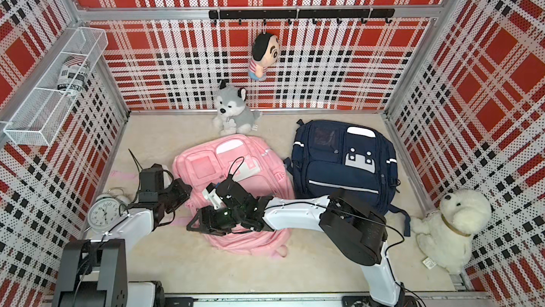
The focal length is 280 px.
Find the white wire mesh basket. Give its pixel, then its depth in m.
(38, 118), 0.702 m
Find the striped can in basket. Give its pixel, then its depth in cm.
(73, 76), 74.8 cm
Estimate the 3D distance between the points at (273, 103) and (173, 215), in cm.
70.4
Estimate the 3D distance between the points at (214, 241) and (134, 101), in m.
0.738
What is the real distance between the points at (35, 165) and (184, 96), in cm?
62.5
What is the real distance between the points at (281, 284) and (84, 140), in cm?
80.5
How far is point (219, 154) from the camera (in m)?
1.013
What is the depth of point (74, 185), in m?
0.921
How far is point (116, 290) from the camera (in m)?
0.436
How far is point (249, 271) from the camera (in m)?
0.827
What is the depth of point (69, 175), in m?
0.896
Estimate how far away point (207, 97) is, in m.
1.253
